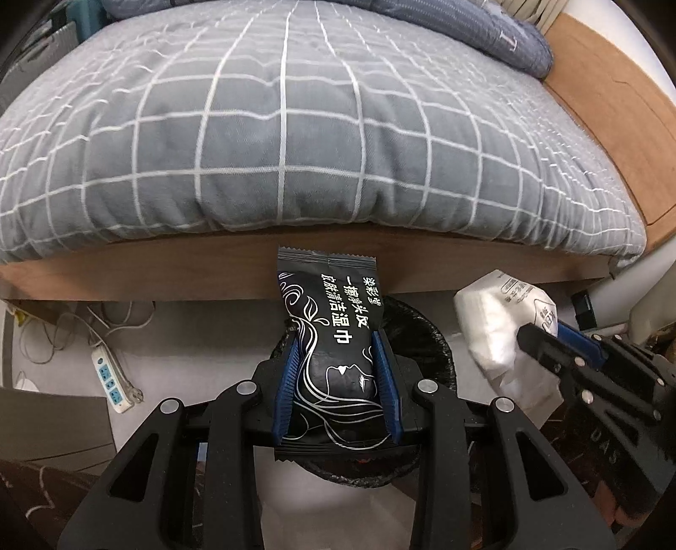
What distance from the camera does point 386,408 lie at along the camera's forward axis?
7.8 cm

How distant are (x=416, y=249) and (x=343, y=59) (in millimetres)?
205

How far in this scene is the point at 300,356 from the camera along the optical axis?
0.334 feet

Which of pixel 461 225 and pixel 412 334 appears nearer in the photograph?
pixel 461 225

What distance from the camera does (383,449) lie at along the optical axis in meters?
0.08

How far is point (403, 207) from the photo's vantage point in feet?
0.55

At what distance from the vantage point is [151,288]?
0.27 metres

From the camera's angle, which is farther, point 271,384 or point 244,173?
point 244,173

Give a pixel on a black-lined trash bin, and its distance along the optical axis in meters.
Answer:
[426, 342], 0.396 meters

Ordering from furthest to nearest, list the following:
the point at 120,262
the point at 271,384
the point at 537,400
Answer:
the point at 120,262 > the point at 537,400 > the point at 271,384

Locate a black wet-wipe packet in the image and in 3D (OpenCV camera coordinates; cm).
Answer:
[331,325], at (-0.2, 2.1, 11.2)

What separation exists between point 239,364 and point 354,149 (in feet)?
1.75

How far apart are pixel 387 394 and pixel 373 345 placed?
0.104 ft

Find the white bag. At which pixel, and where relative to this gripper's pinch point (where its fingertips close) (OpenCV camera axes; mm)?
(498, 325), offset (98, -6, 2)

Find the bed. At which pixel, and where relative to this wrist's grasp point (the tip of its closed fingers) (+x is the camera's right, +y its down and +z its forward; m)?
[296,127], offset (-0.022, -0.121, 0.000)

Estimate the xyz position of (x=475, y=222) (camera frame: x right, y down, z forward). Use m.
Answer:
(0.113, -0.044, 0.184)

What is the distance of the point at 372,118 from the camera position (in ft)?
0.46

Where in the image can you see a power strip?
(111, 380)

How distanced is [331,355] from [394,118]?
0.486ft

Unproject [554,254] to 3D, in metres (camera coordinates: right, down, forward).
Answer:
(0.374, -0.040, 0.327)

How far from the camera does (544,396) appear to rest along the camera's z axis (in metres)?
0.11

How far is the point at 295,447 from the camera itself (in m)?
0.08
